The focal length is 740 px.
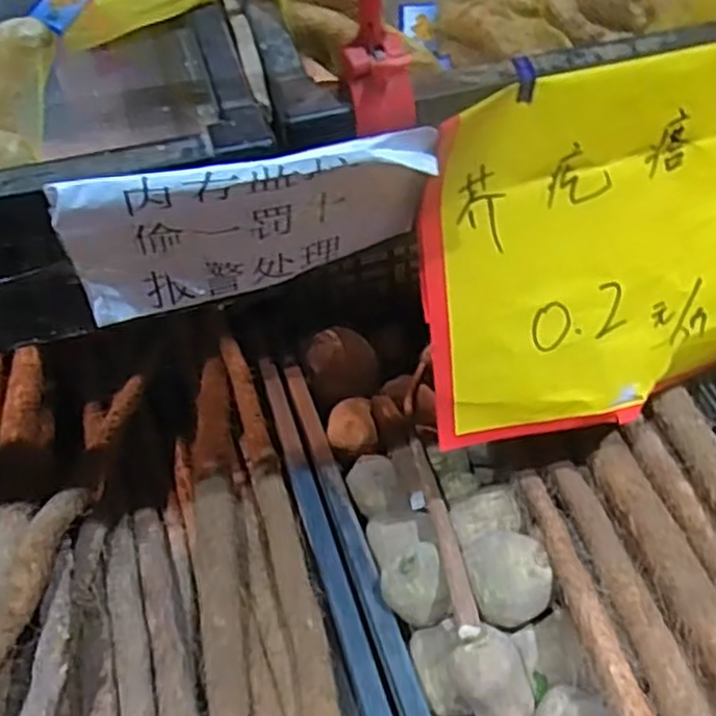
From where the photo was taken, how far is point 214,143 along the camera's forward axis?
1.258 feet

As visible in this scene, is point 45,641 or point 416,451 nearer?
point 45,641

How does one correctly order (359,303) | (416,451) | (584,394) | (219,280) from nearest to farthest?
(219,280) → (584,394) → (416,451) → (359,303)

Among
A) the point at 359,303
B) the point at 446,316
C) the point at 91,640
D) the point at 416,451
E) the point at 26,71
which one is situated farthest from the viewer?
the point at 359,303

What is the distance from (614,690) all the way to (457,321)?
0.276 m

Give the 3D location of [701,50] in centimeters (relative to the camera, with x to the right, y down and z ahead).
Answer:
(20.9, -18.7, 45.3)

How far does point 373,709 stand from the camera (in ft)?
1.931

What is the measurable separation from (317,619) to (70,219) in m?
0.417

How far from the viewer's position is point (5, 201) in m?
0.364

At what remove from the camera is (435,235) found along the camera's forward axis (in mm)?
478

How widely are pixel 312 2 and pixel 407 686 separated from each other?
1.660 feet

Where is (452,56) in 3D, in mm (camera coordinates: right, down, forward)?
(66, -212, 524)

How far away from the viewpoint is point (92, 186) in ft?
1.181

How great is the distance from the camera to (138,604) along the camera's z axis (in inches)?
27.49

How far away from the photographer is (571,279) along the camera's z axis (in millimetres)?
519

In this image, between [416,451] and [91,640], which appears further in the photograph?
[416,451]

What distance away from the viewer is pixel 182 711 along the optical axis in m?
0.615

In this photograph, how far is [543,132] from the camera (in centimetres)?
45.2

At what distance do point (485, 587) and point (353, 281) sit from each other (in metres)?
0.456

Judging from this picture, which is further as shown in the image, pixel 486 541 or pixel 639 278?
pixel 486 541

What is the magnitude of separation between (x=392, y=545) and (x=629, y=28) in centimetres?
46.9

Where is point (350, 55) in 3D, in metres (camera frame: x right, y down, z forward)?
(-0.004, -0.158, 0.388)

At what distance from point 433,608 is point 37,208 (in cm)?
44.5
